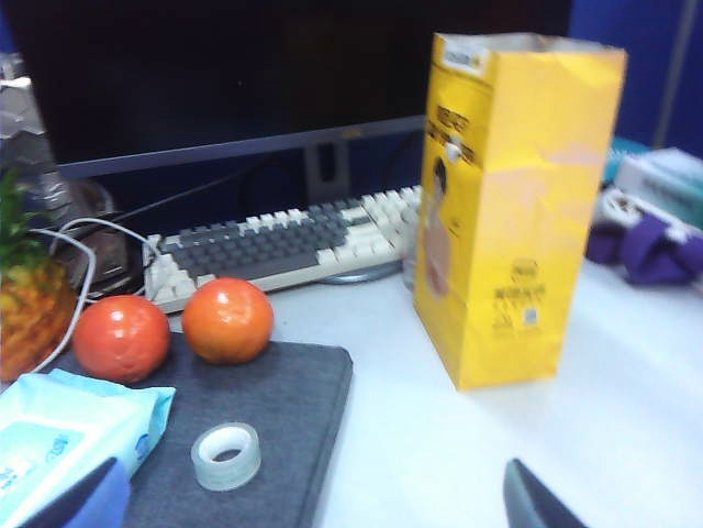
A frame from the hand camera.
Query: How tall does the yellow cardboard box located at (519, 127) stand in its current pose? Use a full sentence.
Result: In this pose, the height of the yellow cardboard box located at (519, 127) is 27.7 cm.
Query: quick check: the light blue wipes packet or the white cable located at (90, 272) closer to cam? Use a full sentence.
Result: In the depth comparison of the light blue wipes packet and the white cable located at (90, 272), the closer one is the light blue wipes packet.
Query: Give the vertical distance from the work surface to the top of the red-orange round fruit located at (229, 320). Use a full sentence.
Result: Measured up from the work surface, the highest point of the red-orange round fruit located at (229, 320) is at 9.7 cm.
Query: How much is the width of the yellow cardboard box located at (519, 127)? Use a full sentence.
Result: Measured across, the yellow cardboard box located at (519, 127) comes to 14.7 cm.
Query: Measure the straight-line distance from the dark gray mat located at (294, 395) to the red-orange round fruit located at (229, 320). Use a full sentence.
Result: The direct distance between the dark gray mat located at (294, 395) and the red-orange round fruit located at (229, 320) works out to 8.4 cm.
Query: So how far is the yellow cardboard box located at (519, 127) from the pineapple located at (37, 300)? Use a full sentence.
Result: The pineapple located at (37, 300) lies at a distance from the yellow cardboard box located at (519, 127) of about 42.8 cm.
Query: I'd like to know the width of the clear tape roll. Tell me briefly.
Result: The width of the clear tape roll is 4.4 cm.
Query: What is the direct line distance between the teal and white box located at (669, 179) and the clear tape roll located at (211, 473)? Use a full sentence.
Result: As the crow flies, the teal and white box located at (669, 179) to the clear tape roll located at (211, 473) is 58.5 cm.
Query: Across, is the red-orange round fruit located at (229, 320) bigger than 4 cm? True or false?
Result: True
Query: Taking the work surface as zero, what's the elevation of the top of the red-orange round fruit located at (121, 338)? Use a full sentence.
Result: Measured up from the work surface, the highest point of the red-orange round fruit located at (121, 338) is at 9.2 cm.
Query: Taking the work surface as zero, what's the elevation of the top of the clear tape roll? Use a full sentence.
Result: Measured up from the work surface, the highest point of the clear tape roll is at 4.5 cm.
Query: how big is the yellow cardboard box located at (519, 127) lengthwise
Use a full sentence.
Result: The longest side of the yellow cardboard box located at (519, 127) is approximately 31.4 cm.
